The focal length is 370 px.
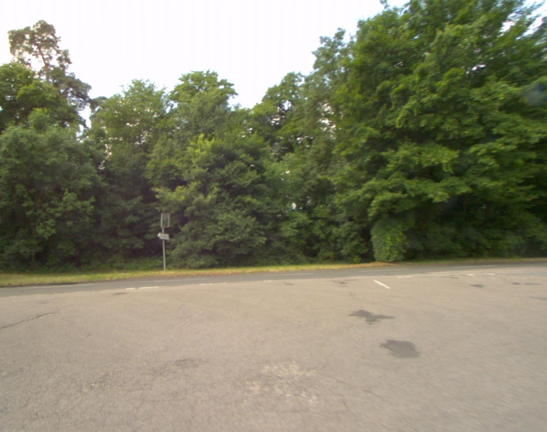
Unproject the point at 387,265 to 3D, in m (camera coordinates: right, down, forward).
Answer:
(7.35, 3.54, 28.15)

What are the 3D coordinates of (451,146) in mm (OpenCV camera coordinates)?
(10813, -4276, 28367)

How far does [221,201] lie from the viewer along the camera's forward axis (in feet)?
96.8

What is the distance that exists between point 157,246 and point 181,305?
2820 centimetres

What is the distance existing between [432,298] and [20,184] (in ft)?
81.3

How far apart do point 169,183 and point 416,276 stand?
1959 cm

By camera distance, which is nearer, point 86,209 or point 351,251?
point 86,209

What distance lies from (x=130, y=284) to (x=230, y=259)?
1400cm

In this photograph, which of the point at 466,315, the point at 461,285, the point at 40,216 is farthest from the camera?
the point at 40,216

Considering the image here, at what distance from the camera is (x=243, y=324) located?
7.84m

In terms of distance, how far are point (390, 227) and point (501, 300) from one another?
1668cm

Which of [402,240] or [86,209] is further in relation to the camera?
[402,240]

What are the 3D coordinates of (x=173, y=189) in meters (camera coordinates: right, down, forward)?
(-8.88, -2.40, 31.60)

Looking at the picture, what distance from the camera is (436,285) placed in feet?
52.0

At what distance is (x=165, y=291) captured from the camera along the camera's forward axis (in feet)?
45.7

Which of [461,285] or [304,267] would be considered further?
[304,267]

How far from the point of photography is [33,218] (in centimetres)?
2582

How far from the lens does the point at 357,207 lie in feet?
101

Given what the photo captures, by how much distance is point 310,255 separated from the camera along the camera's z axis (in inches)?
1456

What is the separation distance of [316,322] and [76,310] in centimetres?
671

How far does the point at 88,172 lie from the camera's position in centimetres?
2499

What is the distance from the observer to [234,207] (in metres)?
28.8

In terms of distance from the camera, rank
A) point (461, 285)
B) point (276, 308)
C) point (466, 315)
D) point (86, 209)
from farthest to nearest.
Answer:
point (86, 209), point (461, 285), point (276, 308), point (466, 315)
